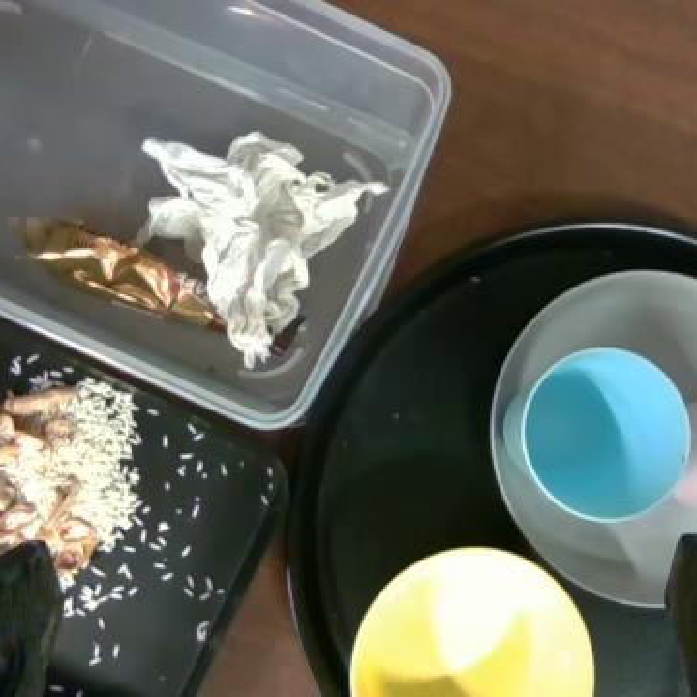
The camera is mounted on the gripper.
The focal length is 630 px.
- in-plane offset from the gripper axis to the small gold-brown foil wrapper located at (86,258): left: 15cm / down: 3cm
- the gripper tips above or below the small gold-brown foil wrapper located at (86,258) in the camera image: below
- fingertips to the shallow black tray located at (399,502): 27cm
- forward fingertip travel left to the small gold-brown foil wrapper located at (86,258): 26cm
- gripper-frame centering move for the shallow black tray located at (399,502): right: 2cm / down: 16cm
